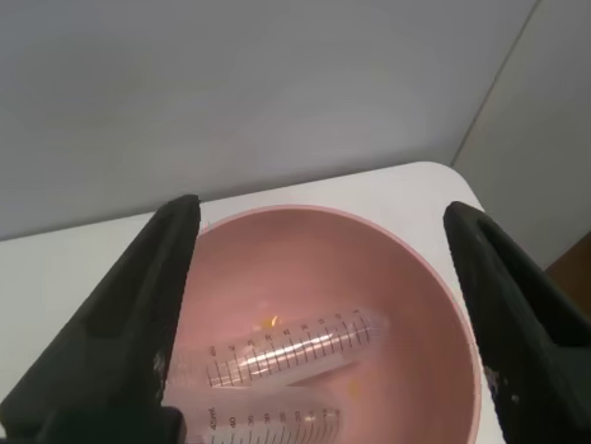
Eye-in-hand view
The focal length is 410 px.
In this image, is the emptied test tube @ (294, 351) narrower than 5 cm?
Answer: Yes.
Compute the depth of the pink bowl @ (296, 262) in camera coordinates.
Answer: Roughly 23.1 cm from the viewpoint.
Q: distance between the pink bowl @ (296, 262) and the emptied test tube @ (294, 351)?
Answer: Straight line: 4.8 cm.
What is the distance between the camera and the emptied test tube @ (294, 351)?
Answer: Estimated at 21.9 cm.
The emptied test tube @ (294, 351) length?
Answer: I make the emptied test tube @ (294, 351) about 11.1 cm.
